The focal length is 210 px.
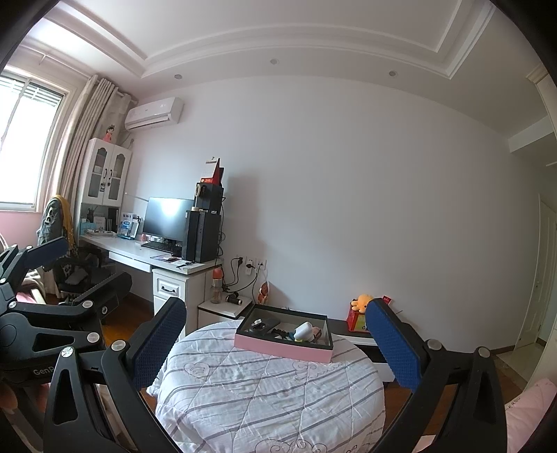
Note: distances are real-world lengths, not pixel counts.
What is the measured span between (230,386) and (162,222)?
5.537 ft

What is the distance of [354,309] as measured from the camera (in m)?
1.41

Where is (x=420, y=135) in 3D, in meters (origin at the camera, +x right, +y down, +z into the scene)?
(1.348, -0.945, 1.464)

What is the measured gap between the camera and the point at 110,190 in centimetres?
186.8

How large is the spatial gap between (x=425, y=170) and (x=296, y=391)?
1.91 meters

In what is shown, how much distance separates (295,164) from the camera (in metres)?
1.68

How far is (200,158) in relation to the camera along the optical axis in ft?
6.06

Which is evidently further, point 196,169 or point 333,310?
point 196,169

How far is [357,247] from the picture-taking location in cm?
158.4

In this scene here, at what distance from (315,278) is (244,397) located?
134.5cm

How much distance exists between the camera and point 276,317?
77.1 centimetres

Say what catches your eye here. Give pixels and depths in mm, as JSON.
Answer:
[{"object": "white cup", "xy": [303, 330], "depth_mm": 585}, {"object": "white desk", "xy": [139, 252], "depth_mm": 1475}, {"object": "bed", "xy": [271, 390], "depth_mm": 392}, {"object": "orange plush toy", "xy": [362, 302], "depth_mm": 1402}, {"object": "red box", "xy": [355, 321], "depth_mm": 1381}, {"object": "shallow pink box", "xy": [282, 346], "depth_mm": 542}]

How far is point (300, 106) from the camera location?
1.67 metres

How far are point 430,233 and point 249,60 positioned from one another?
7.336 feet

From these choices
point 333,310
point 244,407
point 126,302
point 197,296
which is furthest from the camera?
point 126,302

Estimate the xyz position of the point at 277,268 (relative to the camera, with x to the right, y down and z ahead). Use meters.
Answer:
(0.031, 0.234, 1.697)

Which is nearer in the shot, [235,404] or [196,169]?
[235,404]

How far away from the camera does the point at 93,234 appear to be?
161.8 cm
